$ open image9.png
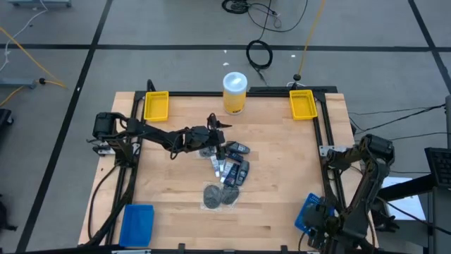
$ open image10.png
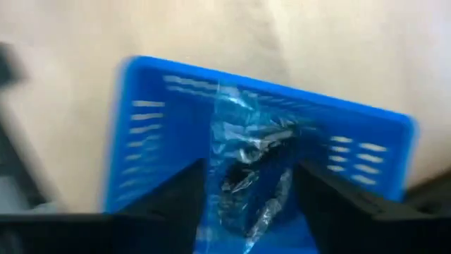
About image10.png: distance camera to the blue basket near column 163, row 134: 16 cm
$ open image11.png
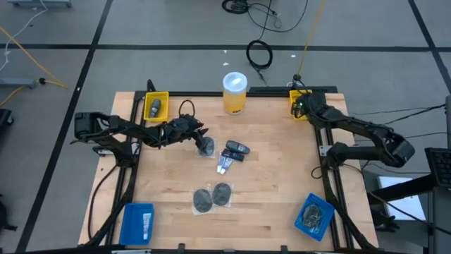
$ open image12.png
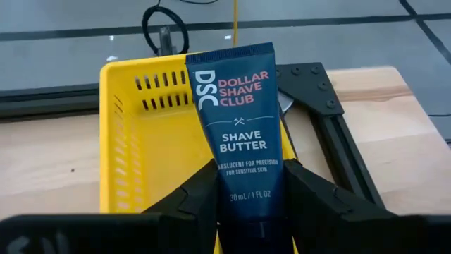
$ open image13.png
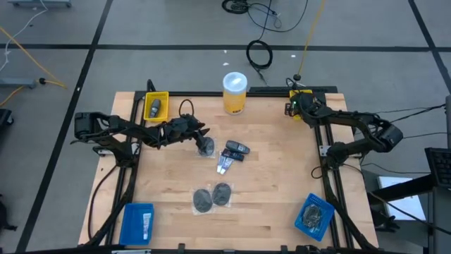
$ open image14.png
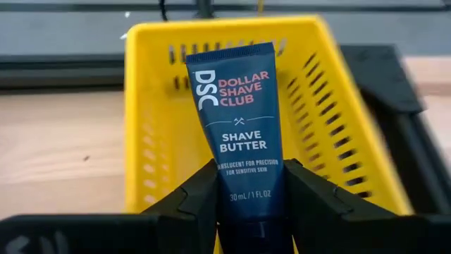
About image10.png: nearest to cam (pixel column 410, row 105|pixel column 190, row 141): Pixel column 190, row 141
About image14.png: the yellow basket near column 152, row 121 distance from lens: 12 cm
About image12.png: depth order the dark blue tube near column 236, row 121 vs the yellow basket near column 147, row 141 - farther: The yellow basket
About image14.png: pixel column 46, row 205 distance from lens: 13 cm
